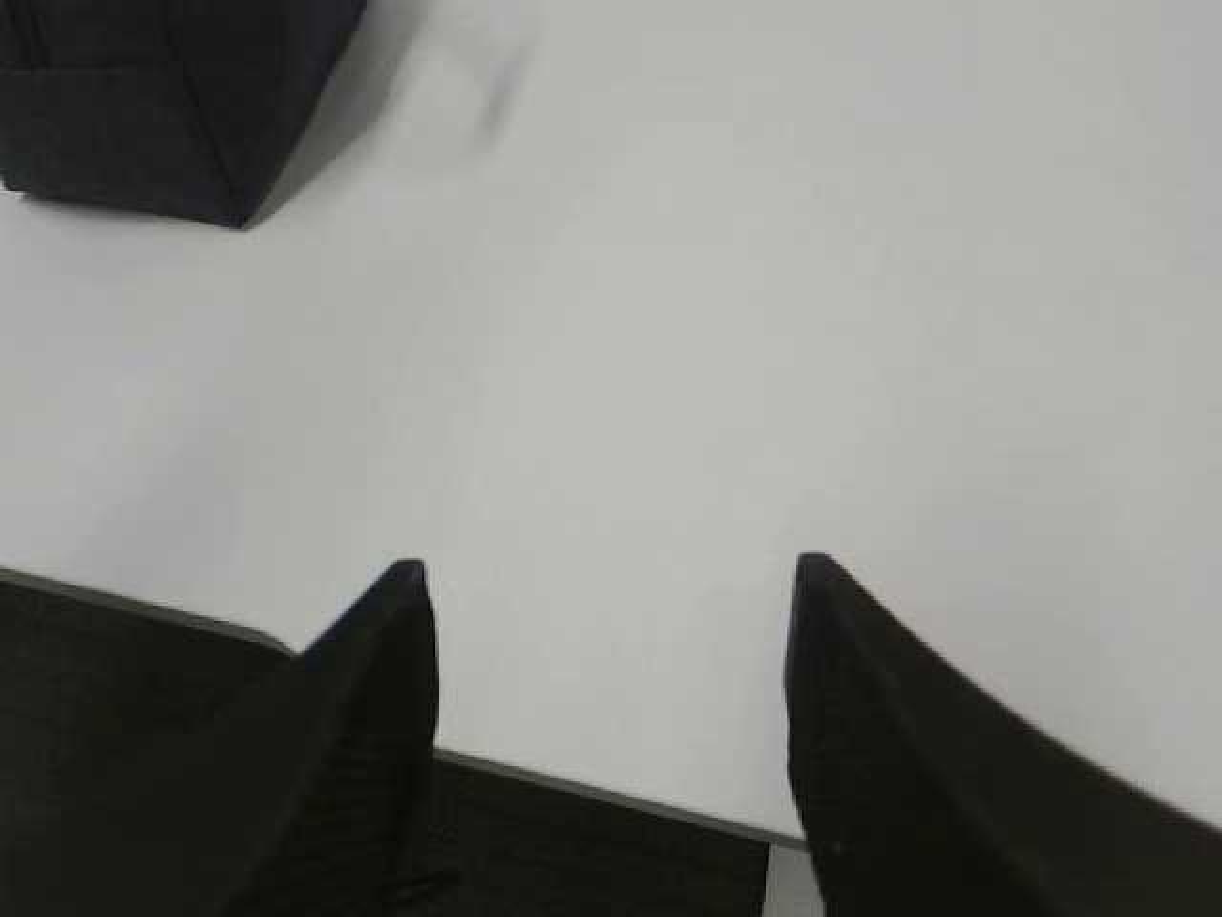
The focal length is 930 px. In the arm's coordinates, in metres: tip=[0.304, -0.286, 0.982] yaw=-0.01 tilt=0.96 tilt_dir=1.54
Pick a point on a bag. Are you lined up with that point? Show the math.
Bag: pixel (174, 98)
Where the gripper would land, going straight down: (575, 845)
Error right in the image: about -0.166 m
Error up in the image: about 0.275 m
Image right, in the arm's axes = (cos(yaw), sin(yaw)) = (cos(-0.01), sin(-0.01)) = (1.000, -0.010)
Image up, in the arm's axes = (-sin(yaw), cos(yaw)) = (0.010, 1.000)
Move = error right * image right + error up * image up = -0.166 * (1.000, -0.010) + 0.275 * (0.010, 1.000) = (-0.163, 0.277) m
Goal = tip + move = (0.304, -0.286) + (-0.163, 0.277) = (0.141, -0.009) m
Distance to move = sqrt((-0.163)^2 + 0.277^2) = 0.321 m
Lined up (within 0.02 m)? 0.321 >= 0.02, so no
